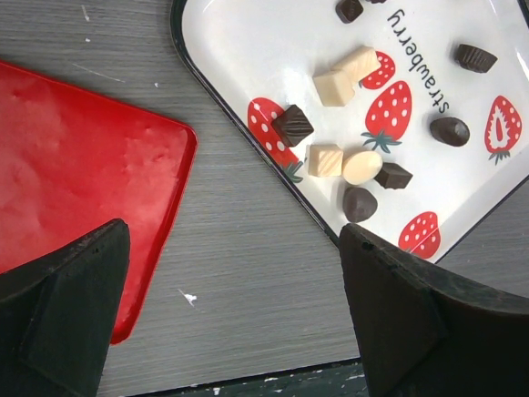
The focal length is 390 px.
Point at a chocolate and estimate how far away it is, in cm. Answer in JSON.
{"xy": [291, 126], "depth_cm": 31.8}
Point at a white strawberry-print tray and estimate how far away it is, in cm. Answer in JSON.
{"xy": [262, 36], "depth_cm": 30.4}
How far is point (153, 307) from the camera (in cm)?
35.0
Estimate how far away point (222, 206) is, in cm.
34.0
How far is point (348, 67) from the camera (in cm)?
31.6
